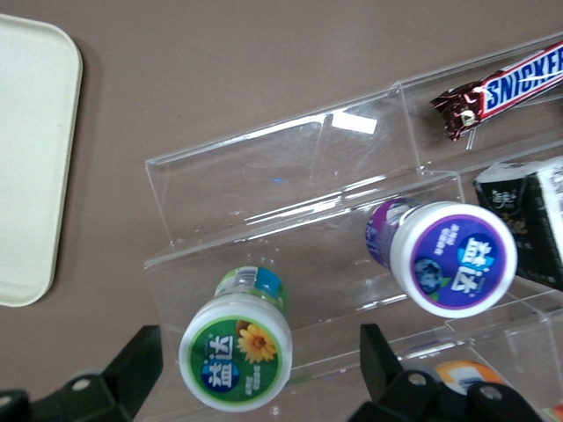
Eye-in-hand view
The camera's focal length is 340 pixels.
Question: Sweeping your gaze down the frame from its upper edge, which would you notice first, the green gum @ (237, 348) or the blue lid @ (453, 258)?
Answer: The blue lid

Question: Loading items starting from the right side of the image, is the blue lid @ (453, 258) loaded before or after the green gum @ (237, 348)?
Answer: Before

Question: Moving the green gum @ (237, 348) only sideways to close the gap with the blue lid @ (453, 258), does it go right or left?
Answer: Right

